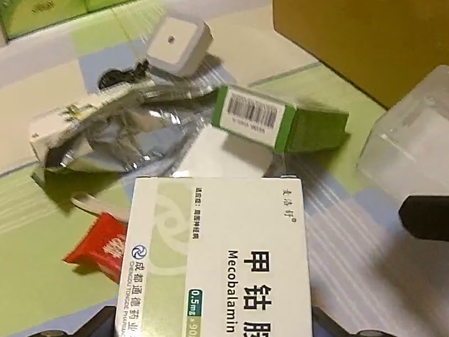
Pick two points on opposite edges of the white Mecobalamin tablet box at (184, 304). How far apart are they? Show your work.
Real size ≈ 6.7 cm
Edges: (116, 303), (310, 308)
Size in the image = √((310 − 116)² + (308 − 303)²) = 194 px
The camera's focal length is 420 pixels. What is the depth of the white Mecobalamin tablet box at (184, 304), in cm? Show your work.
Depth = focal length × real size / size in the image = 420 × 6.7 / 194 = 14.5 cm
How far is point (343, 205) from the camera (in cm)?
28.7
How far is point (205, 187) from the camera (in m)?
0.16
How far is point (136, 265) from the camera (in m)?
0.15
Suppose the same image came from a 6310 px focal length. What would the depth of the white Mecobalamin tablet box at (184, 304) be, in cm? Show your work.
Depth = focal length × real size / size in the image = 6310 × 6.7 / 194 = 217.9 cm
